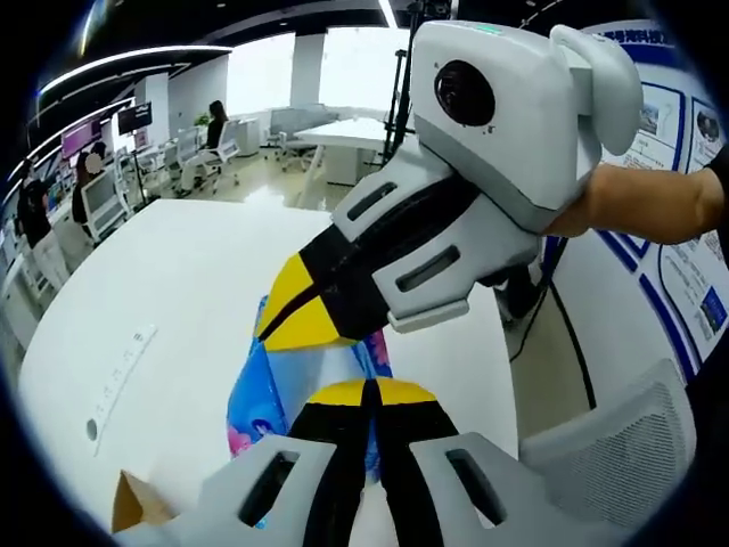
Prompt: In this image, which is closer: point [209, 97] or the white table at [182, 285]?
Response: white table at [182, 285]

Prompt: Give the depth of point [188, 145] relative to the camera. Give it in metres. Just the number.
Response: 2.341

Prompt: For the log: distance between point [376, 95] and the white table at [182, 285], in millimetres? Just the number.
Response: 4571

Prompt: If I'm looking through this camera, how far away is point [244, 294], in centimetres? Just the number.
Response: 36.3

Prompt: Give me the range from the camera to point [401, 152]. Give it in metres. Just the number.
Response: 0.109

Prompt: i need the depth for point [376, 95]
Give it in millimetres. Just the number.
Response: 3553

